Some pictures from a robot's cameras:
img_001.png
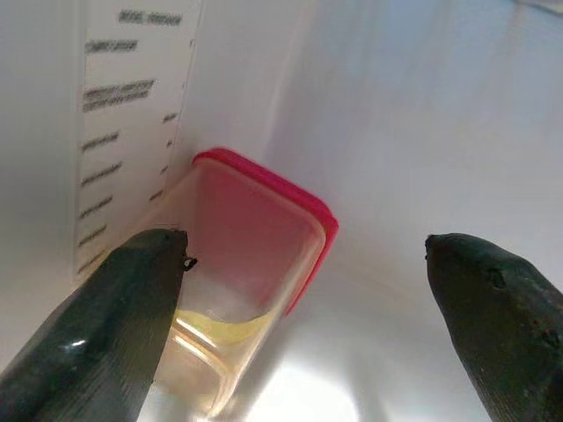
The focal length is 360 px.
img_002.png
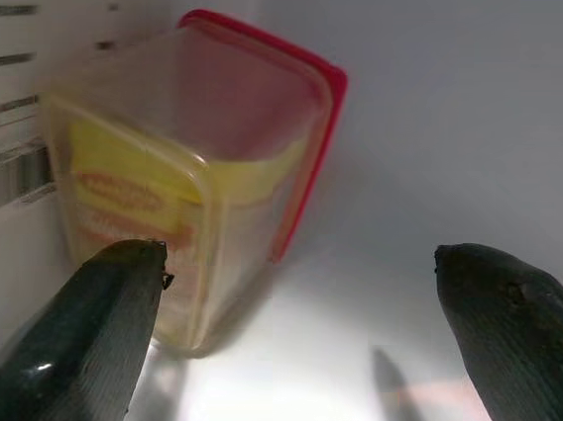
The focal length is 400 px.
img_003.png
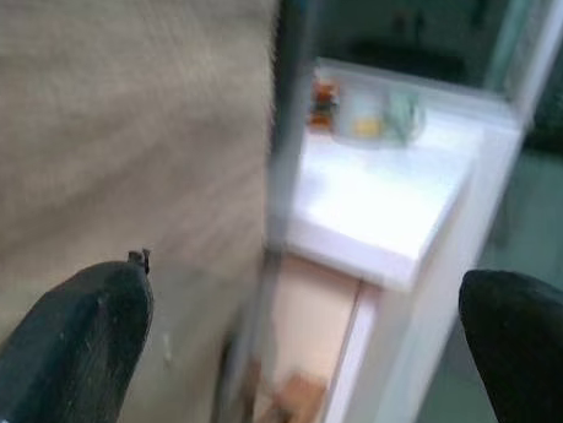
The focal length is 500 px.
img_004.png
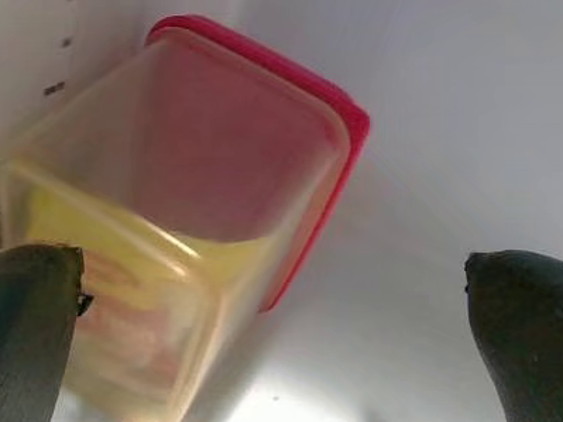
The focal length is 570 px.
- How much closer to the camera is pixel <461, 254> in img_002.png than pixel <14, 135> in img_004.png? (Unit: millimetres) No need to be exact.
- 24 mm
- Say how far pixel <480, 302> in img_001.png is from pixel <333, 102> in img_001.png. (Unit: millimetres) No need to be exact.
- around 155 mm
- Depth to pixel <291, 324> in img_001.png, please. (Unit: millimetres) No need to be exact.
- around 200 mm
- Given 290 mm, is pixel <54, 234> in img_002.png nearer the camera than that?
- yes
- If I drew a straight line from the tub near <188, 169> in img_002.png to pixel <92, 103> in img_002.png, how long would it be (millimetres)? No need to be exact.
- around 30 mm
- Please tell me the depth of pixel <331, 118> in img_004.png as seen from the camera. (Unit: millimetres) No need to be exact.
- around 164 mm
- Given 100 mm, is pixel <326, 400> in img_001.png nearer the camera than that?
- no
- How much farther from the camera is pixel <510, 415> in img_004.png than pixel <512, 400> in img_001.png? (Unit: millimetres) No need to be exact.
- 23 mm
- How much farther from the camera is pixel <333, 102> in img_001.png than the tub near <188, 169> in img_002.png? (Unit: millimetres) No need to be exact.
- 110 mm
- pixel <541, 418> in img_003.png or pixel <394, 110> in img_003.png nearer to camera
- pixel <541, 418> in img_003.png
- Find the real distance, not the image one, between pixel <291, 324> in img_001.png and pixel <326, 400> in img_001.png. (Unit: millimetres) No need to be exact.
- around 42 mm
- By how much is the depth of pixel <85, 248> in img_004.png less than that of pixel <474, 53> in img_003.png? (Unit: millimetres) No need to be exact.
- 846 mm
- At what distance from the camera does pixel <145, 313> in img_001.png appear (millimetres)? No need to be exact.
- around 69 mm
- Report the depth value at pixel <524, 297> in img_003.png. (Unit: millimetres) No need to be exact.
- around 82 mm
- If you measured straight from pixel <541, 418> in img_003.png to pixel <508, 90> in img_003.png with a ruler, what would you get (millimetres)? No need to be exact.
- around 947 mm
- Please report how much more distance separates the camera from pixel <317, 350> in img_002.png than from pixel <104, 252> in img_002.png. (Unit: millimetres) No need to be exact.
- around 71 mm
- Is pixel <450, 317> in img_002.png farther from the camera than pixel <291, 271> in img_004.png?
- no
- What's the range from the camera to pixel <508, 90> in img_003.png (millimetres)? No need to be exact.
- around 911 mm
